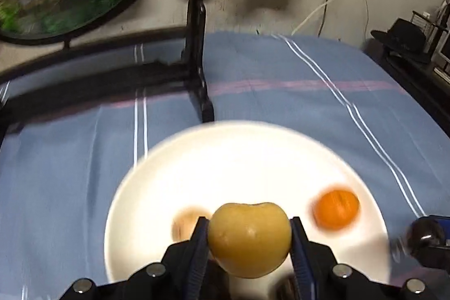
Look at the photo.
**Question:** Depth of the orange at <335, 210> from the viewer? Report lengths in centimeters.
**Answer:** Close to 21.7 cm.

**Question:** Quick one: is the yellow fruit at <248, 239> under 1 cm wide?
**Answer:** no

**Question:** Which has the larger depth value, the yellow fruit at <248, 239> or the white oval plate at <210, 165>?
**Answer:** the white oval plate

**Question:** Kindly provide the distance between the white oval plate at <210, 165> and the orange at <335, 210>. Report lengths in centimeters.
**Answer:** Around 13.5 cm.

